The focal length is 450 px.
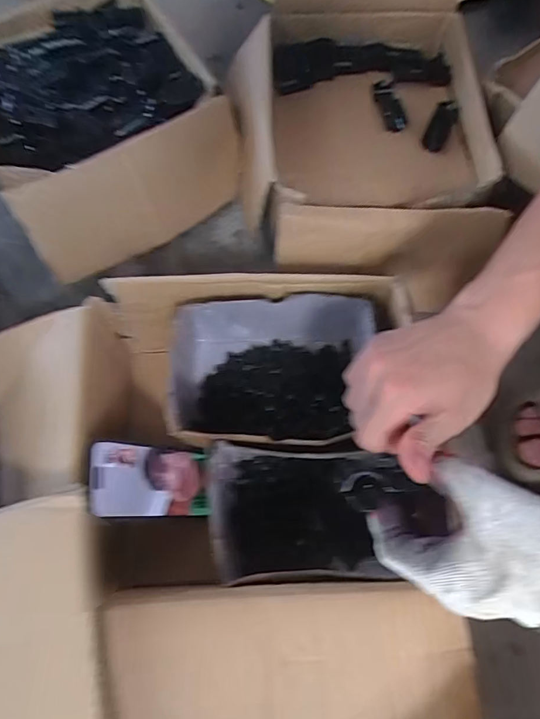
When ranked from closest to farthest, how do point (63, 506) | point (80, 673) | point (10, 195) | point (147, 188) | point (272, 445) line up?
point (80, 673), point (63, 506), point (272, 445), point (10, 195), point (147, 188)

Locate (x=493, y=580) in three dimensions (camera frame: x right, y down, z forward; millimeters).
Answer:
(130, 128, 262)

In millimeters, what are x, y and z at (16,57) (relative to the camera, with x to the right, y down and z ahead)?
(-366, -437, 660)

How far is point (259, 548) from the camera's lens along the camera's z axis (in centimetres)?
45.6

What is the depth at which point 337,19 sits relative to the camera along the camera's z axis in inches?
25.87

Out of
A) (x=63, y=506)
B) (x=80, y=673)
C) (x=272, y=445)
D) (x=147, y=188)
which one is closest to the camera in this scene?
(x=80, y=673)

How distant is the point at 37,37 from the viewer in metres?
0.690

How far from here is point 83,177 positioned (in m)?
0.559

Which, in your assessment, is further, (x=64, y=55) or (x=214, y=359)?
(x=64, y=55)

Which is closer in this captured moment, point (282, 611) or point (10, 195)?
point (282, 611)

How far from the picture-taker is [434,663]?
1.082 feet

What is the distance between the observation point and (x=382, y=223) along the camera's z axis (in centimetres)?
51.6

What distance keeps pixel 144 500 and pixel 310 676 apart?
202 millimetres

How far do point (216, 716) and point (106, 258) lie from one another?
1.772 ft

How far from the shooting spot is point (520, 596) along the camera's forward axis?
259 mm

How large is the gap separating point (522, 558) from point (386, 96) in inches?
24.30

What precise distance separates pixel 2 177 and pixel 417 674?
0.658m

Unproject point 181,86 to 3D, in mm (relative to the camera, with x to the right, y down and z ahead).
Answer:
(-123, -378, 632)

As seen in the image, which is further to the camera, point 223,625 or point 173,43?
point 173,43

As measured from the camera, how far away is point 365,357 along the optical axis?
0.354 metres

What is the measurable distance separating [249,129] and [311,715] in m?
0.639

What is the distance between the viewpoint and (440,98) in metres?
0.649

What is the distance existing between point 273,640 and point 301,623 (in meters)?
0.024
